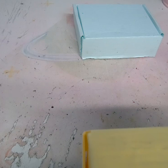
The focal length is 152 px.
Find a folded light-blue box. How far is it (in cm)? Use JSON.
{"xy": [118, 31], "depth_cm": 27.5}
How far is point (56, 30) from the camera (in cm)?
32.9
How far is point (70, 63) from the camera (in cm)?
28.1
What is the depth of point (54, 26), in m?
0.336
